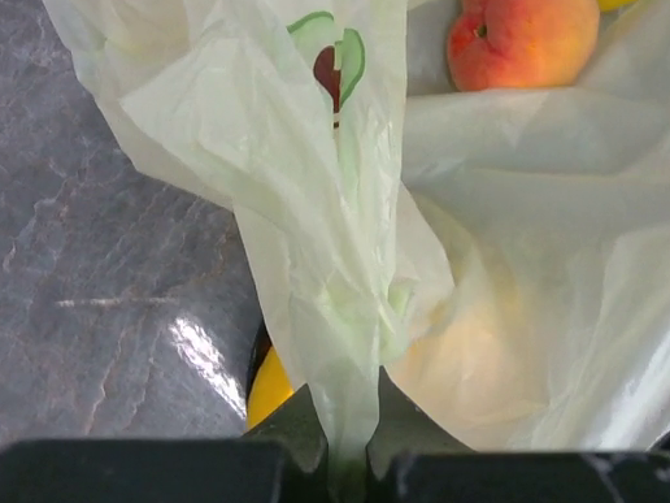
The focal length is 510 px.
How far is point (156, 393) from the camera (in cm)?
30.3
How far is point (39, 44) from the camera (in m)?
0.271
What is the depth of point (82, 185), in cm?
28.3
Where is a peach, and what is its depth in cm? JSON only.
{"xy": [526, 27], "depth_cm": 25.2}
